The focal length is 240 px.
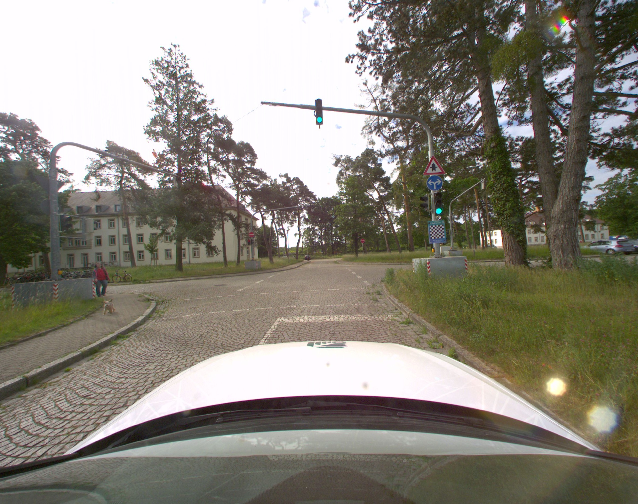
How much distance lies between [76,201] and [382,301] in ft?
254

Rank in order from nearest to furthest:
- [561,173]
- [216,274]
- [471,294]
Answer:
[471,294] → [561,173] → [216,274]

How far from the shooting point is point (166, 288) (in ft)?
47.5

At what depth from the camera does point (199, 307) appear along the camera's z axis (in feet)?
26.7

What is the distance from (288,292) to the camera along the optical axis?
9.72 metres

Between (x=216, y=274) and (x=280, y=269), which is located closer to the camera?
(x=216, y=274)

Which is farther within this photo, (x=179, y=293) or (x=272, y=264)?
(x=272, y=264)

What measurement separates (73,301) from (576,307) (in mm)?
13266

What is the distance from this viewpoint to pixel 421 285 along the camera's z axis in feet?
19.9

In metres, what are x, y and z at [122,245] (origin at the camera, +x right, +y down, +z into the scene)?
(-42.15, -1.10, 49.99)

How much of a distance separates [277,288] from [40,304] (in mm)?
7670

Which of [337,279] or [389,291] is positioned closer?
[389,291]

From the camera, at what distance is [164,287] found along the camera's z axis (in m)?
14.9

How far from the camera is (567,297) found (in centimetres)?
503

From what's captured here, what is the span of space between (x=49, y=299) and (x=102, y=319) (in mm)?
2821

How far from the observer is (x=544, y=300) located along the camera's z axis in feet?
15.4

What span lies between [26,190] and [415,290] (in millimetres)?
32212

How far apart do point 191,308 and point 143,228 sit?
53.7 meters

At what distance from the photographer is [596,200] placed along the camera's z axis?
7592 cm

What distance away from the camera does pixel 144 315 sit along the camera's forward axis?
7295 millimetres

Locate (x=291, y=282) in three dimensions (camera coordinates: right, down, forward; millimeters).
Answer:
(-1795, 1760, 13311)

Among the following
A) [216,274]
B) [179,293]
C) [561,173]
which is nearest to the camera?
[561,173]

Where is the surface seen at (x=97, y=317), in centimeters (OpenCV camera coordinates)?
(-669, 195, 707)
